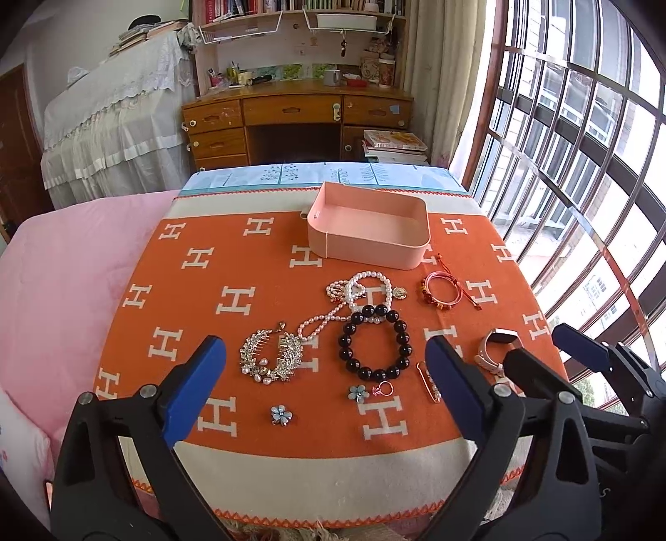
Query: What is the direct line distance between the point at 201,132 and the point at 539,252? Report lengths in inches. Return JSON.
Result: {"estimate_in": 91}
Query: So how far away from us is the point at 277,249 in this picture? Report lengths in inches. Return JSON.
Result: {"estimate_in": 15}
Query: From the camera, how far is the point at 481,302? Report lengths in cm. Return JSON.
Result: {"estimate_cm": 31}
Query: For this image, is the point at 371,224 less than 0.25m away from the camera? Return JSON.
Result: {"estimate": false}
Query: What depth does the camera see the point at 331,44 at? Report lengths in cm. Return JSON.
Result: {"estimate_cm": 121}
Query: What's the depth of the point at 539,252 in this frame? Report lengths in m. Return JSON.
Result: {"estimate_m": 1.38}
